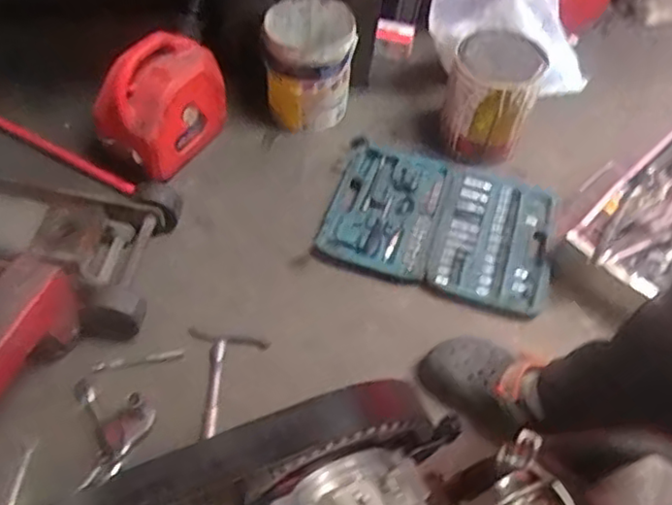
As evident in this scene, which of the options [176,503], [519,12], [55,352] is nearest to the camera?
[176,503]

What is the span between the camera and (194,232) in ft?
3.708

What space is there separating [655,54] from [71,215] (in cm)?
138.2

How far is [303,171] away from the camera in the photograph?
128.9cm

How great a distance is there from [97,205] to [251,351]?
0.356 metres

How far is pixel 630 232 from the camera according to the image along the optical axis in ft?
3.730

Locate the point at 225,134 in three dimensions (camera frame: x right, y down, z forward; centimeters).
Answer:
(-21.8, -23.2, 128.0)

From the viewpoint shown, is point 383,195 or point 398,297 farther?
point 383,195

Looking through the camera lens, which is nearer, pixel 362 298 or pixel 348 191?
pixel 362 298

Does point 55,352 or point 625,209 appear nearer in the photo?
point 55,352

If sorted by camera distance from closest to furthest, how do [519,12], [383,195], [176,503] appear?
1. [176,503]
2. [383,195]
3. [519,12]

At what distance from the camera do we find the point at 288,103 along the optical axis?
4.060 feet

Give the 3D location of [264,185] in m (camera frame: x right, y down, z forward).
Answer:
(-0.136, -0.128, 1.237)

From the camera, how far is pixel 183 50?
3.762 ft

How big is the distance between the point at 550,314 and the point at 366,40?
0.683 metres

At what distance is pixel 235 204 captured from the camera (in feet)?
3.888

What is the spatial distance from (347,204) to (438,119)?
30.3 cm

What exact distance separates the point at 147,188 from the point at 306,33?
0.473 m

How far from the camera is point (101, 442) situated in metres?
0.894

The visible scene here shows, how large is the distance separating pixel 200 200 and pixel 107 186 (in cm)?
16.2

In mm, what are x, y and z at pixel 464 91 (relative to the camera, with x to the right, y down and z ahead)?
(237, -296, 1225)

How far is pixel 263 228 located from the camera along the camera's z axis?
1173 mm

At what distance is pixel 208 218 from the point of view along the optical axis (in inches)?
45.42
